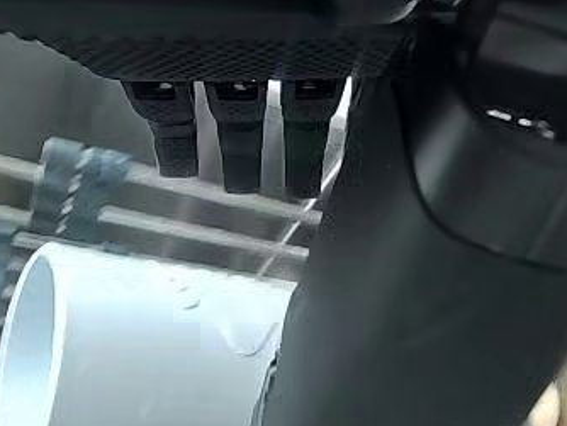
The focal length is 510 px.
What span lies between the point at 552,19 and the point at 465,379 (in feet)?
0.157

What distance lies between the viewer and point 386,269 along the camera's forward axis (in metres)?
0.068

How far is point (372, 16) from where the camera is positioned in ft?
0.195

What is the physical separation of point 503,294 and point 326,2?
0.135 ft

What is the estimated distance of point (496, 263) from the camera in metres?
0.062

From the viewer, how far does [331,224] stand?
0.075 metres

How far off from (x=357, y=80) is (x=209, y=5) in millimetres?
26

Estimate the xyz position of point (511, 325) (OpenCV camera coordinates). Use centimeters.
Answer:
(2.9, 1.4, 6.7)

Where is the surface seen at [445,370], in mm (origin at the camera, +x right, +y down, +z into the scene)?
(22, 22, 73)

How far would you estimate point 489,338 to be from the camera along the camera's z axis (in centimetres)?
6.9

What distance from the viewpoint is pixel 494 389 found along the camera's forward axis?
7.3 cm

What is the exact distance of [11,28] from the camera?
0.061 meters

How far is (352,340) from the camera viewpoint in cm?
7.6

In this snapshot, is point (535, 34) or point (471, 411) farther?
point (471, 411)

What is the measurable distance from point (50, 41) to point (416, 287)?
0.185 feet

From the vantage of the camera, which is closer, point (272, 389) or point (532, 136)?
point (532, 136)

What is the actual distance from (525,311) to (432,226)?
0.055 feet

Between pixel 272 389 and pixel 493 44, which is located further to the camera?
pixel 272 389

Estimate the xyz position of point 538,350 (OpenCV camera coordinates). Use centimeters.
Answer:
(3.4, 1.8, 6.9)

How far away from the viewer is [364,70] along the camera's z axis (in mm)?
70
